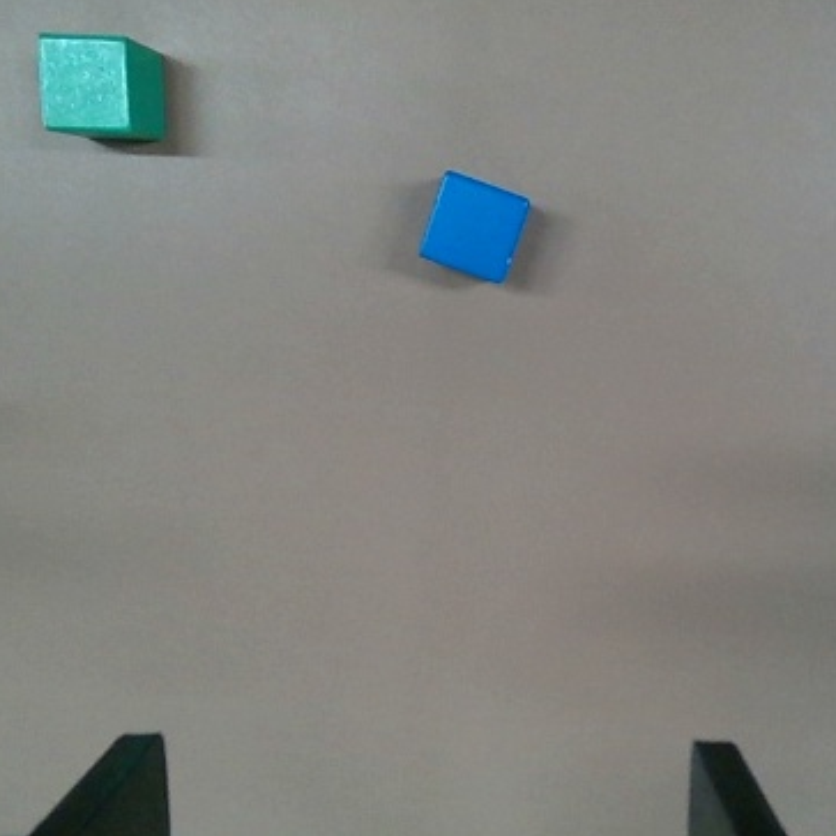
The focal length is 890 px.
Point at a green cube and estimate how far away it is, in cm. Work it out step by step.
Location: (100, 79)
Edge pixels: (40, 86), (162, 86)
Size in the image = 162 − 40 = 122 px
True size ≈ 6.4 cm
Depth = focal length × true size ÷ size in the image = 890 × 6.4 ÷ 122 = 46.7 cm
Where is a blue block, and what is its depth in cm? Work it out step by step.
Location: (477, 217)
Edge pixels: (431, 213), (516, 242)
Size in the image = √((516 − 431)² + (242 − 213)²) = 90 px
True size ≈ 5.0 cm
Depth = focal length × true size ÷ size in the image = 890 × 5.0 ÷ 90 = 49.4 cm
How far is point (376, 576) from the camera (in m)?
0.597
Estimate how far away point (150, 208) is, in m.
0.542
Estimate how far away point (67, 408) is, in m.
0.573
